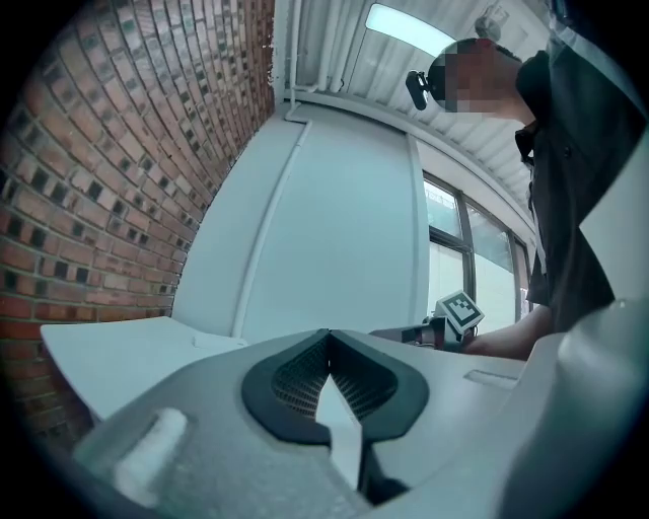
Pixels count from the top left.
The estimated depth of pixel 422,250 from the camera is 85.4 centimetres.
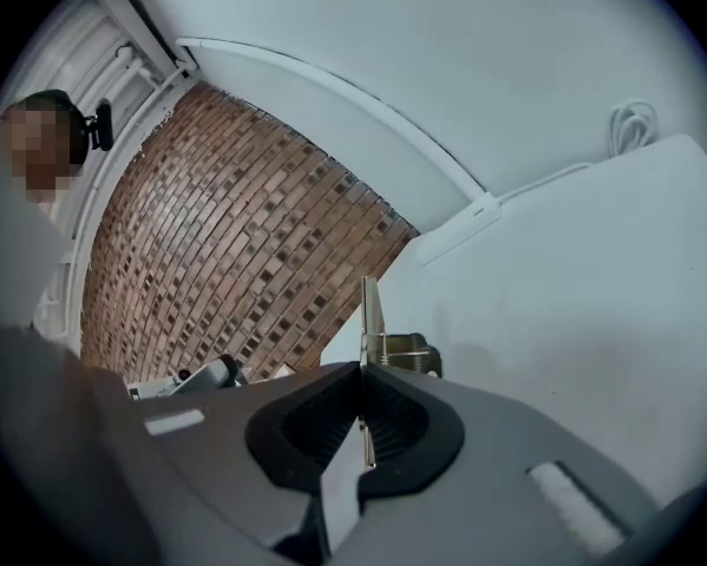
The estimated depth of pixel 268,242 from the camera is 68.3 centimetres.
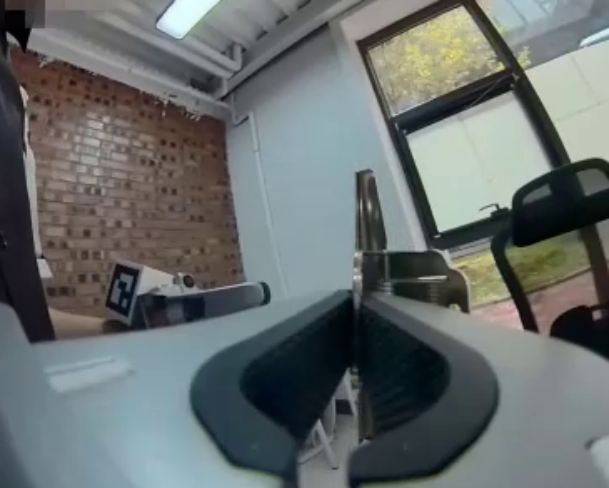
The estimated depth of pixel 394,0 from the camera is 115.4 centimetres.
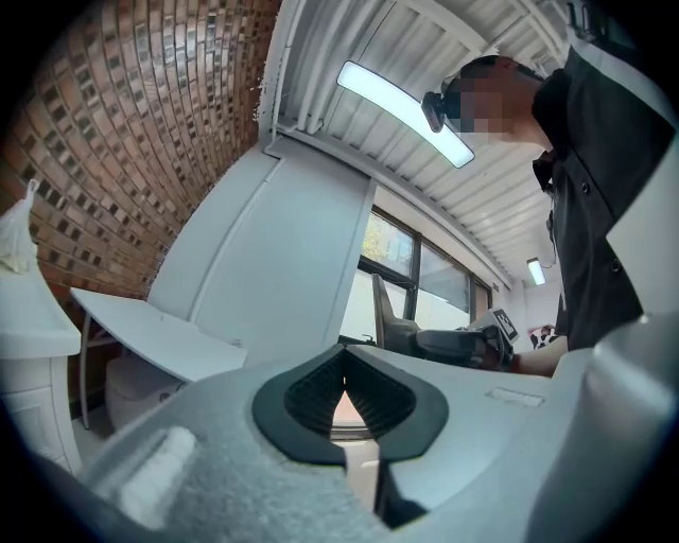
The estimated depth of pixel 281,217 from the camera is 118.9 centimetres.
